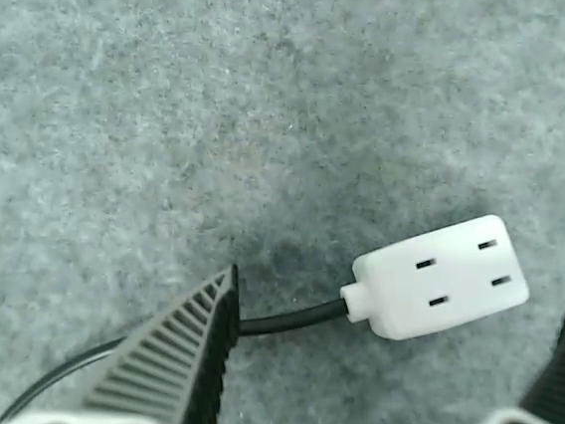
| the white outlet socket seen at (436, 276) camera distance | 5.5 in |
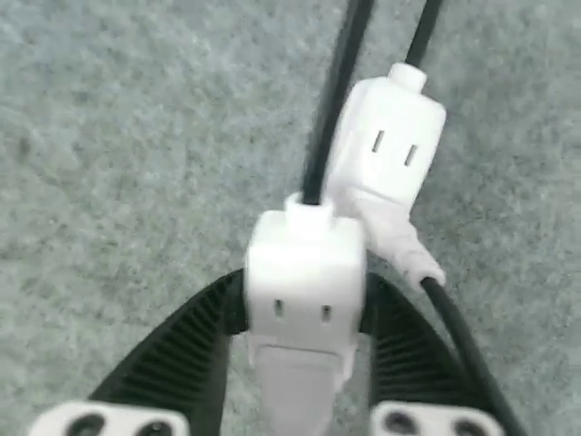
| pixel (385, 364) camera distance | 3.6 in |
